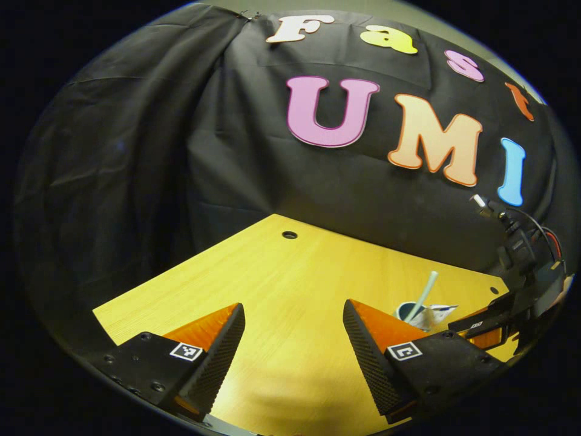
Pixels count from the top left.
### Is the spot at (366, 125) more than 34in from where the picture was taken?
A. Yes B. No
B. No

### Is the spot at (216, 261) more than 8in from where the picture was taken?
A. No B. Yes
B. Yes

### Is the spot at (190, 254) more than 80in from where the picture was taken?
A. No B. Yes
A. No

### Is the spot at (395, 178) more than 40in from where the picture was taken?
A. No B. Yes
A. No

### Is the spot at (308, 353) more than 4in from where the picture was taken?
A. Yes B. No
A. Yes

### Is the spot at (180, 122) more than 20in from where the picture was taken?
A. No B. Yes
B. Yes

